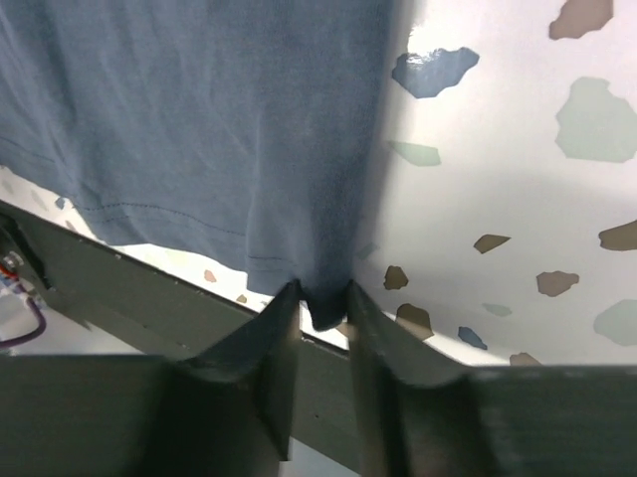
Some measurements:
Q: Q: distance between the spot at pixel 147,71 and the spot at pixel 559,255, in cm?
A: 13.2 centimeters
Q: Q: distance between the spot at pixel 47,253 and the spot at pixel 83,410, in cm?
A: 32.7 centimeters
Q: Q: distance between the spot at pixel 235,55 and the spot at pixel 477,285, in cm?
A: 9.5 centimeters
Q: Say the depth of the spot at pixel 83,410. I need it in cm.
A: 3.1 centimeters
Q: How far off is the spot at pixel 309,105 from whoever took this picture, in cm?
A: 10.0 centimeters
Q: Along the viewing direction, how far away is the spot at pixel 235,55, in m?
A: 0.100 meters
